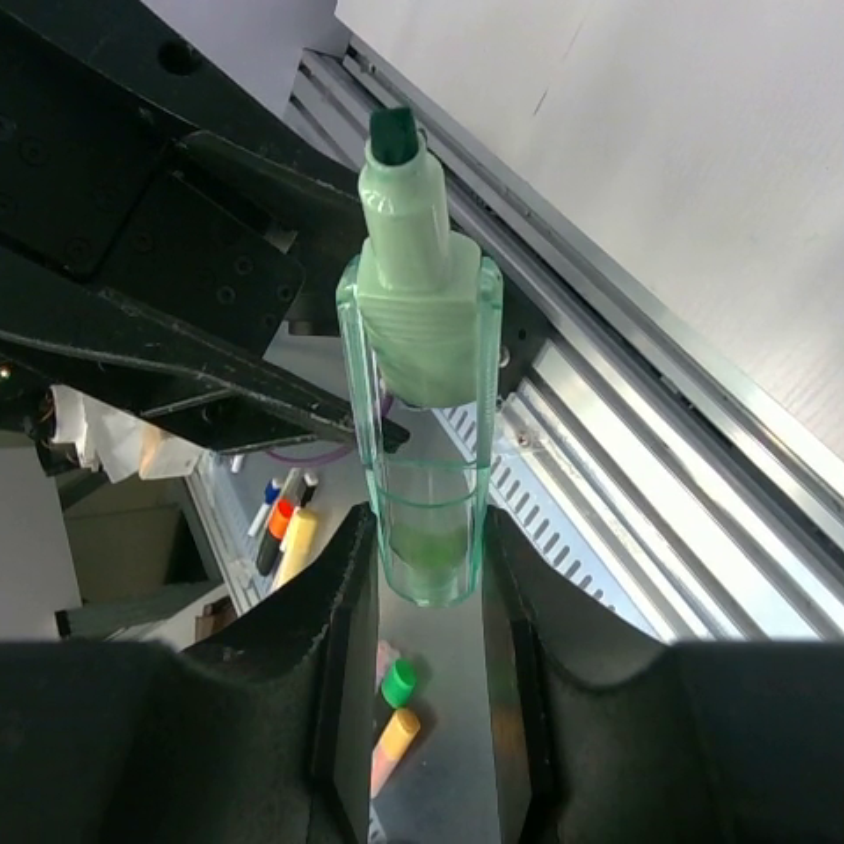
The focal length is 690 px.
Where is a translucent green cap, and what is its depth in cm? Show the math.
Pixel: (396, 686)
Endpoints: (388, 703), (409, 662)
Apparent size = √((409 − 388)² + (703 − 662)²) = 46 px
Actual size ≈ 3.6 cm
Distance = focal length × actual size / apparent size = 690 × 3.6 / 46 = 54.0 cm
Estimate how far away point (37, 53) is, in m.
0.152
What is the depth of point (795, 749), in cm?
3.0
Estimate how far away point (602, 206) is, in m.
0.379
